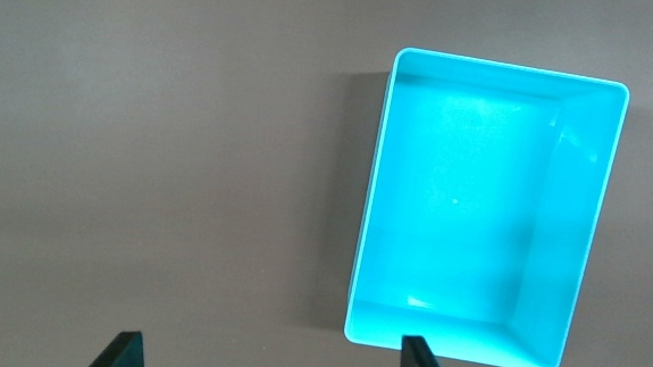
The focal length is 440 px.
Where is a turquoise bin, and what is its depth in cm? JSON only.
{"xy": [495, 151], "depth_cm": 55.2}
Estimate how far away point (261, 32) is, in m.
0.543
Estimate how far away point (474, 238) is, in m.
0.567
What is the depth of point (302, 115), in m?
0.555
